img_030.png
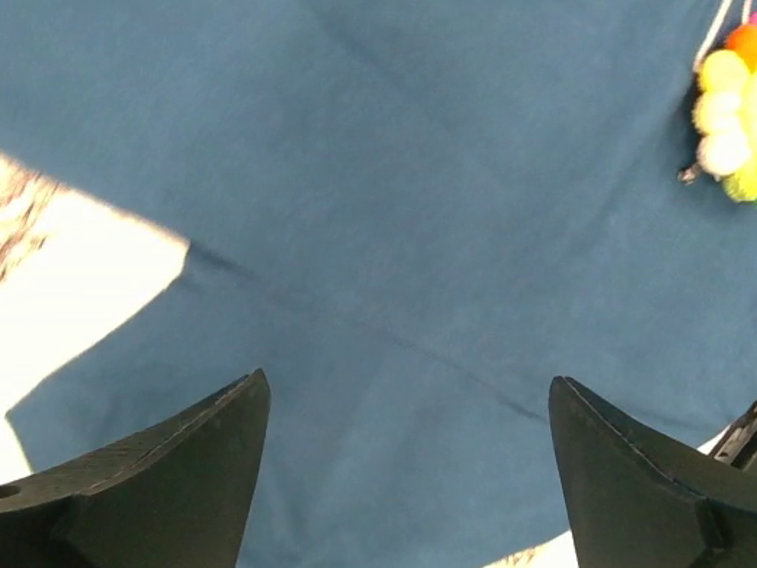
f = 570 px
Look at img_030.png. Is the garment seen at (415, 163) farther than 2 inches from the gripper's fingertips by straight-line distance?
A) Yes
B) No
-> A
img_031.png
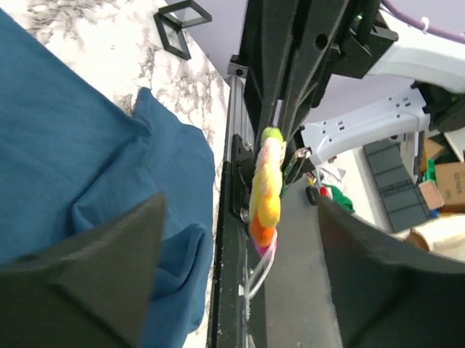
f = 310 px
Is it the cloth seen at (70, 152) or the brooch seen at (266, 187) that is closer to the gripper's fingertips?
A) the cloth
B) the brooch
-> B
